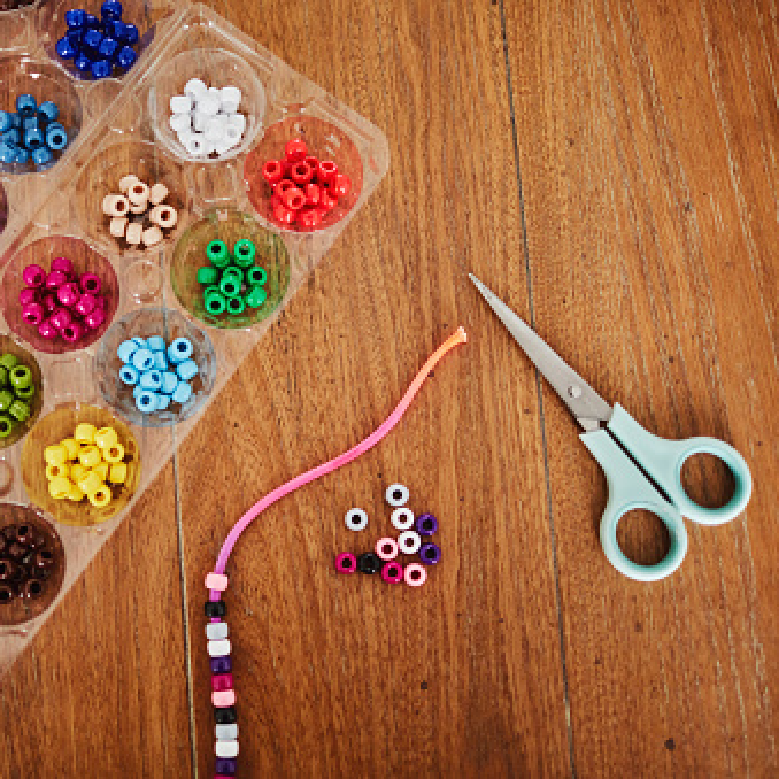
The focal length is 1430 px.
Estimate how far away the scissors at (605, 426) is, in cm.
49.8
